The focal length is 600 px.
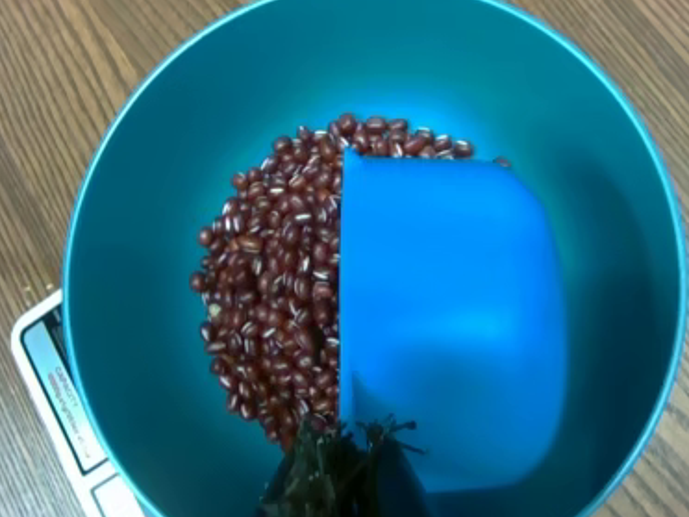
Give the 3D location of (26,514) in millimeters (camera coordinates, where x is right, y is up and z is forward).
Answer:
(-137, -110, 265)

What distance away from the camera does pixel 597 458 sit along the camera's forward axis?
15.3 cm

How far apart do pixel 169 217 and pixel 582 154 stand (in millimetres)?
133

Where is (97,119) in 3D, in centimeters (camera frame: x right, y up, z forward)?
(-11.8, 6.6, 28.8)

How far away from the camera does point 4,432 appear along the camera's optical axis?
27.1 cm

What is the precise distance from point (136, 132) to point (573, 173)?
13.5 cm

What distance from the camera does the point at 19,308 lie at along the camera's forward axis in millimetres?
279

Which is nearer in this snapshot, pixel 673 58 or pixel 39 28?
pixel 673 58

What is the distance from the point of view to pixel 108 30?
29.4cm

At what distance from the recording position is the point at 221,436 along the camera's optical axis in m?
0.195

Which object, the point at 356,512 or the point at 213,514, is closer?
the point at 356,512

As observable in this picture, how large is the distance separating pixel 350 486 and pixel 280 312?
133mm

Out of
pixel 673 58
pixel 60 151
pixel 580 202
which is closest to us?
pixel 580 202

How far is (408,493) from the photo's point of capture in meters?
0.071

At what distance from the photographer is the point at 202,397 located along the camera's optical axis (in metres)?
0.201

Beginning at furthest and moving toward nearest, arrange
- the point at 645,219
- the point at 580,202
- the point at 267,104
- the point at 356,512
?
the point at 267,104, the point at 580,202, the point at 645,219, the point at 356,512

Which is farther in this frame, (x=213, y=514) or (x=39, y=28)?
(x=39, y=28)

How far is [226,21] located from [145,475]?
0.128 m

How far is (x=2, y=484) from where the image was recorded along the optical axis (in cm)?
26.8

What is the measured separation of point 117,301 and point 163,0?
6.99 inches

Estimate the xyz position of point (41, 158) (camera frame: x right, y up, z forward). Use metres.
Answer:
(-0.144, 0.048, 0.288)

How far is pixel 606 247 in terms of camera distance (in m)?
0.180

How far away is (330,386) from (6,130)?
8.33 inches
